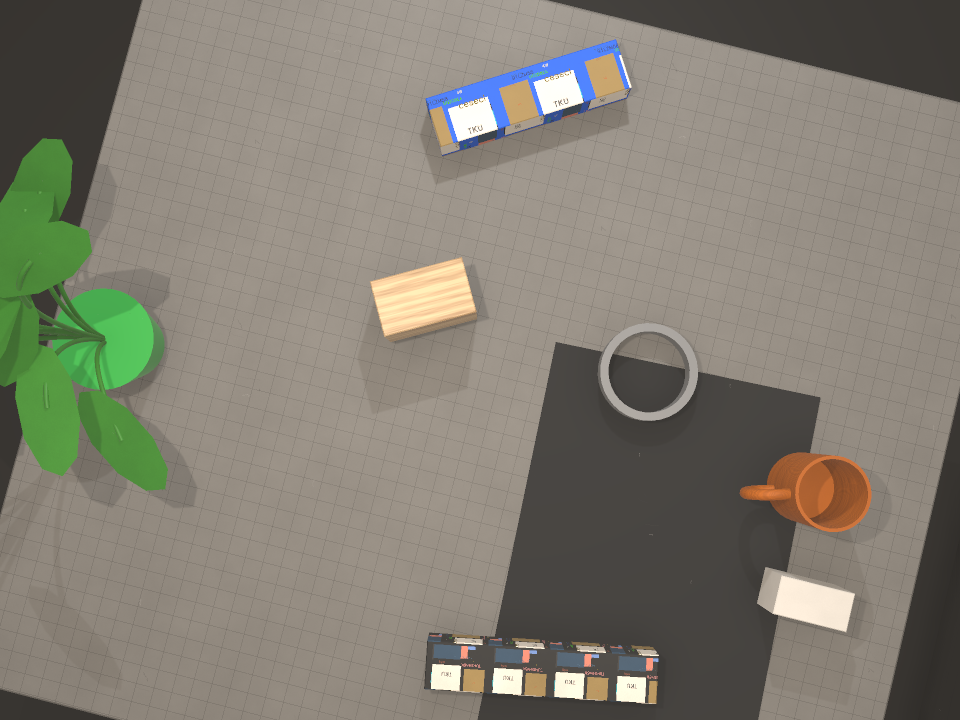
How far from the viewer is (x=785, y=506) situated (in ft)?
3.305

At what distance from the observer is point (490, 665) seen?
1.015m

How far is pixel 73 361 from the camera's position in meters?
0.991

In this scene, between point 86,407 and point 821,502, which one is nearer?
point 86,407

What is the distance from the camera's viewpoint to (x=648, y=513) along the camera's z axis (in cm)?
106.0

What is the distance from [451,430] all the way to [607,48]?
388 mm

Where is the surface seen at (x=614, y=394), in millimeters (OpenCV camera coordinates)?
(125, 32, 1043)

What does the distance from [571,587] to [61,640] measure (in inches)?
19.10

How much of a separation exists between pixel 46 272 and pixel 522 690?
55.3 centimetres

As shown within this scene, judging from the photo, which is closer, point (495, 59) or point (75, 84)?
point (495, 59)

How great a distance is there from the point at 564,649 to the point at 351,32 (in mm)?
620

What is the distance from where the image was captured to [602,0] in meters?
1.774

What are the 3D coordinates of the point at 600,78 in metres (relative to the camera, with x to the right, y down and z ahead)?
(0.113, -0.263, 1.045)

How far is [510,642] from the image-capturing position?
1.031 metres

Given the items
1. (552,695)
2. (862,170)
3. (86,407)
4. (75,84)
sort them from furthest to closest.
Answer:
1. (75,84)
2. (862,170)
3. (552,695)
4. (86,407)

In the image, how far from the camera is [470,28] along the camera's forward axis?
1.088m

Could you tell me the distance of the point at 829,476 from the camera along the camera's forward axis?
105.8 centimetres

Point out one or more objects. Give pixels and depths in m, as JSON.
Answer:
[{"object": "mug", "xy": [821, 491], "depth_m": 1.057}, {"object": "box", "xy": [806, 599], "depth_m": 0.997}]
